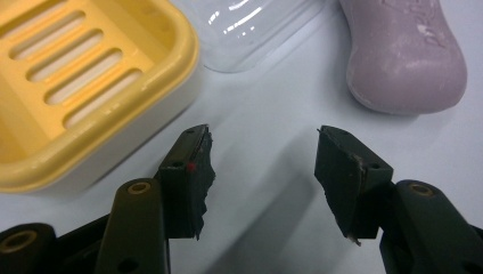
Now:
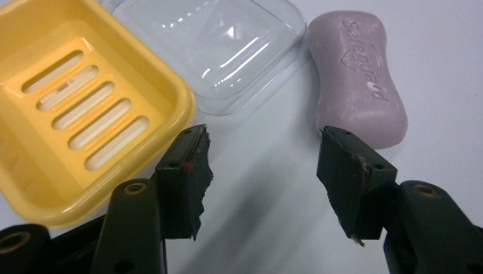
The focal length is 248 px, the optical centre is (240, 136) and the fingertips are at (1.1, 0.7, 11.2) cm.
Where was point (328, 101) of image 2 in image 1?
[366, 49]
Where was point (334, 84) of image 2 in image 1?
[374, 29]
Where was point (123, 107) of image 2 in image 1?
[113, 59]
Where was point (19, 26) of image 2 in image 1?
out of view
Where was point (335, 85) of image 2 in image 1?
[375, 30]
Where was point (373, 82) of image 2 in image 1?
[425, 26]
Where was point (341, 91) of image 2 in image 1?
[383, 36]
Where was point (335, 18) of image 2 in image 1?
out of view
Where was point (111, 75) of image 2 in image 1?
[99, 22]
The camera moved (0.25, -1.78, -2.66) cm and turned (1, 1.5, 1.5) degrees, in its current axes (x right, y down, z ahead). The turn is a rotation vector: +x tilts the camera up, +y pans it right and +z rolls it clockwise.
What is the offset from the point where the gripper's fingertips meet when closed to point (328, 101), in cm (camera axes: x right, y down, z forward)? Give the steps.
In image 1: (366, 49)
Lens distortion: small
With the camera's turn undone = (366, 49) rotated by (-1, -1.5, -1.5) degrees = (355, 52)
Shift in y = 52 - 101 = -49 px
Pixels from centre = 52 - 136 = -84 px
Depth = (focal length · move down - pixels from centre · move ahead) / shift = (248 · (-1.78) - (-84) · (-2.66)) / (-49) = (-441.44 - 223.44) / (-49) = -664.88 / (-49) = 13.6 cm
Right of the camera = (x - centre x) · depth / focal length = (328 - 240) · 13.6 / 248 = 4.8 cm
Down from the camera = (y - centre y) · depth / focal length = (101 - 136) · 13.6 / 248 = -1.9 cm
From the fingertips = (right, down, depth) - fingertips = (4.8, -1.9, 13.6) - (1.1, 0.7, 11.2) = (3.7, -2.6, 2.4) cm
Between the fingers? no
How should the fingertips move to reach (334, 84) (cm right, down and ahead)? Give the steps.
In image 1: (374, 29)
Lens distortion: small
With the camera's turn undone = (374, 29) rotated by (-1, -1.5, -1.5) degrees = (362, 32)
Shift in y = 32 - 84 = -52 px
Pixels from centre = 32 - 136 = -104 px
Depth = (focal length · move down - pixels from centre · move ahead) / shift = (248 · (-1.78) - (-104) · (-2.66)) / (-52) = (-441.44 - 276.64) / (-52) = -718.08 / (-52) = 13.8 cm
Right of the camera = (x - centre x) · depth / focal length = (334 - 240) · 13.8 / 248 = 5.2 cm
Down from the camera = (y - centre y) · depth / focal length = (84 - 136) · 13.8 / 248 = -2.9 cm
From the fingertips = (right, down, depth) - fingertips = (5.2, -2.9, 13.8) - (1.1, 0.7, 11.2) = (4.1, -3.6, 2.6) cm
Between the fingers? no
